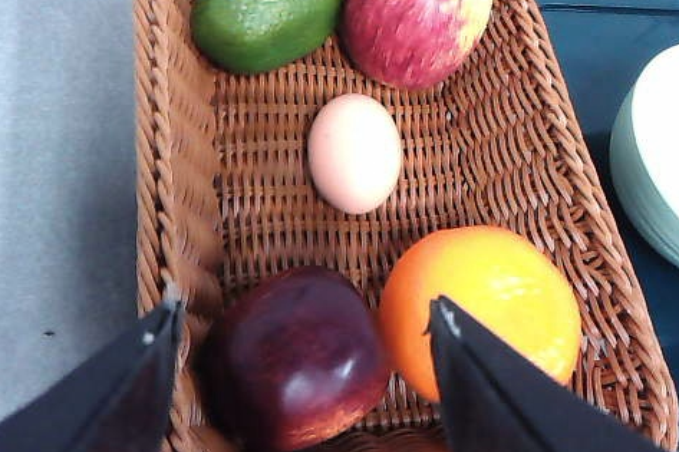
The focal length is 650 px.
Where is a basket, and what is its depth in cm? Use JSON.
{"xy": [233, 213], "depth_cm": 30.3}
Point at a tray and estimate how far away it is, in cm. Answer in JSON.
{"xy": [606, 33], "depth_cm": 42.4}
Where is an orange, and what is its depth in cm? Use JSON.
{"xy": [485, 269], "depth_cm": 25.0}
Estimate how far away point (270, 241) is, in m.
0.30
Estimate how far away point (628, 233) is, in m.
0.36
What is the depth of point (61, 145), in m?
0.31
